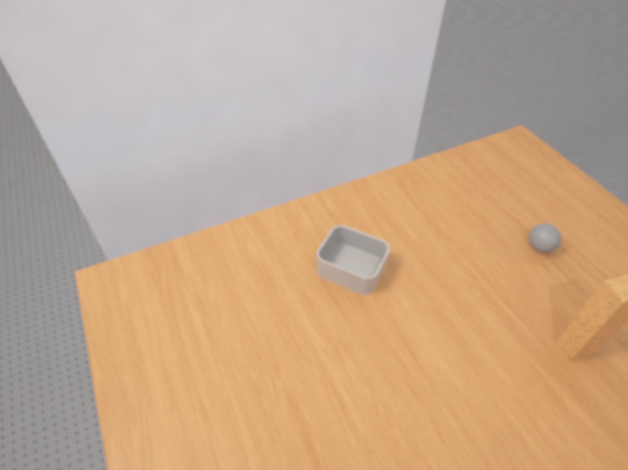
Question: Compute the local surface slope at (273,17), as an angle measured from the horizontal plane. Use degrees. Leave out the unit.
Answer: 90

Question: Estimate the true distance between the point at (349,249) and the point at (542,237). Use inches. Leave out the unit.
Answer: 10

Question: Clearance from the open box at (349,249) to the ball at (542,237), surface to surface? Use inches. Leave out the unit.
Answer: 8

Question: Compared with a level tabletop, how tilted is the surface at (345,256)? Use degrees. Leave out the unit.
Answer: 0

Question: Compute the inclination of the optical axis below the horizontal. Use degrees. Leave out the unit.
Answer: 49

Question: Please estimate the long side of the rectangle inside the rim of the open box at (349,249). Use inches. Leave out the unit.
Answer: 3

